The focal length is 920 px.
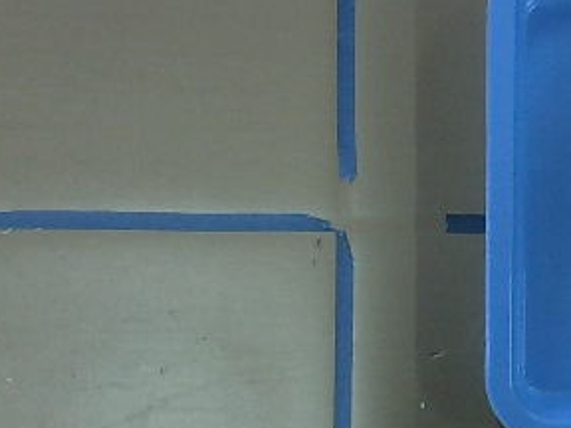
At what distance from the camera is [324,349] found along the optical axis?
51.3 cm

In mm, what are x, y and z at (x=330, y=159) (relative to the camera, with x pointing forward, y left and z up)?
(515, -25, 30)

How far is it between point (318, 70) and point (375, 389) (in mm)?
181

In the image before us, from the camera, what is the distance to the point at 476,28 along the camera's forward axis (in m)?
0.509

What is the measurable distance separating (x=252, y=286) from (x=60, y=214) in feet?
0.372

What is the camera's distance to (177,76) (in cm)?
52.5

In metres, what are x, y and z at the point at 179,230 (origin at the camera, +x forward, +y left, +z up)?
(0.523, 0.058, -0.010)

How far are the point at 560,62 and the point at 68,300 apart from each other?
30.4 centimetres

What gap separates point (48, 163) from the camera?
0.532 m

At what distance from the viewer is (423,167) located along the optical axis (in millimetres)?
510

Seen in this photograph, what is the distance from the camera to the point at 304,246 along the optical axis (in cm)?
51.5

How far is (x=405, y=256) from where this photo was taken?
20.05 inches

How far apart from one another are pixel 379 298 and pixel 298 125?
0.106m

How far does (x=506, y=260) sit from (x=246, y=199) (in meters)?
0.148

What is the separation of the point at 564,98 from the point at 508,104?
0.048 metres

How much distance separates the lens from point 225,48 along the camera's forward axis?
52.3 cm

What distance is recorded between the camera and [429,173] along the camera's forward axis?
1.670ft

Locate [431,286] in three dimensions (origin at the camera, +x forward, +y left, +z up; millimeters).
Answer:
(507, -81, -40)

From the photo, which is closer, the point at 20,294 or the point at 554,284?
the point at 554,284
